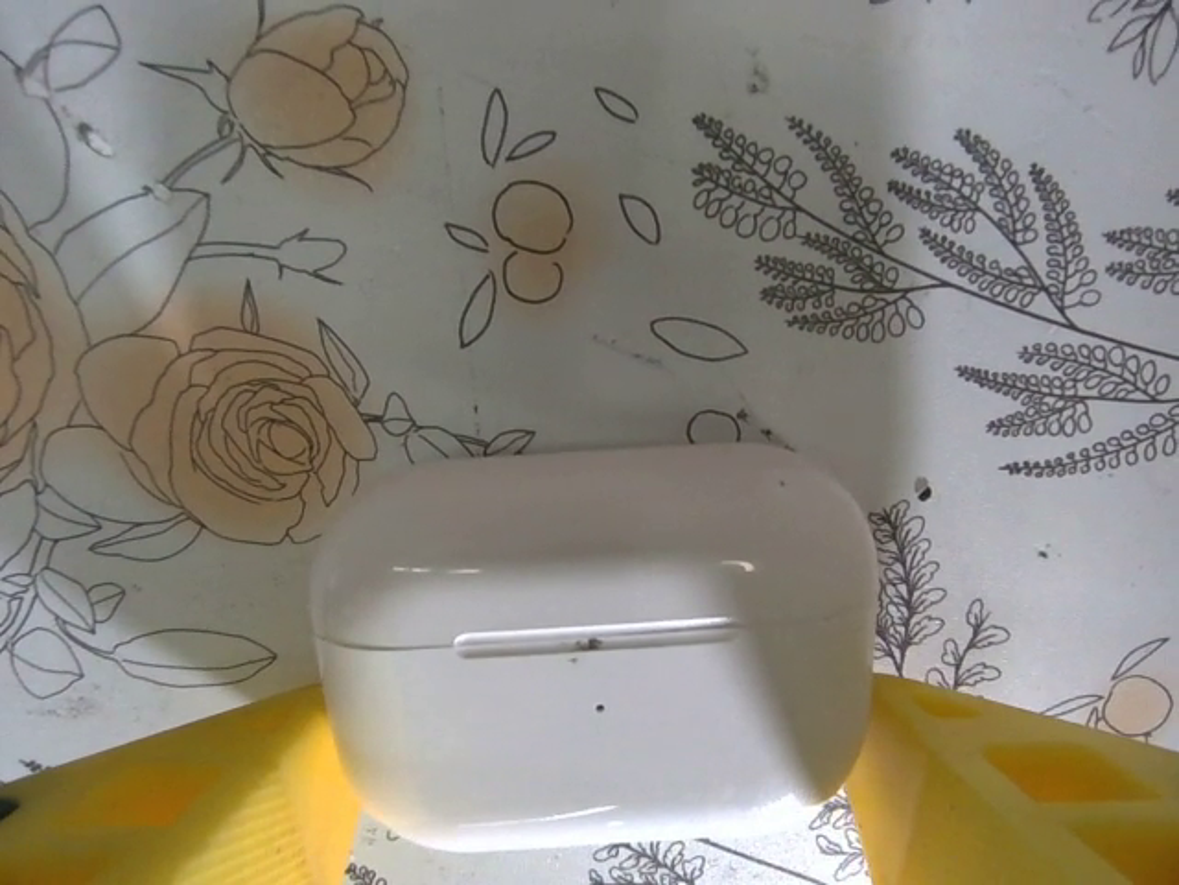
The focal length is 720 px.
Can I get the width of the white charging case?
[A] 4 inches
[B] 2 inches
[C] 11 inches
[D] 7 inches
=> [B]
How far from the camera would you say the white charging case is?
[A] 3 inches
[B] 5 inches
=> [A]
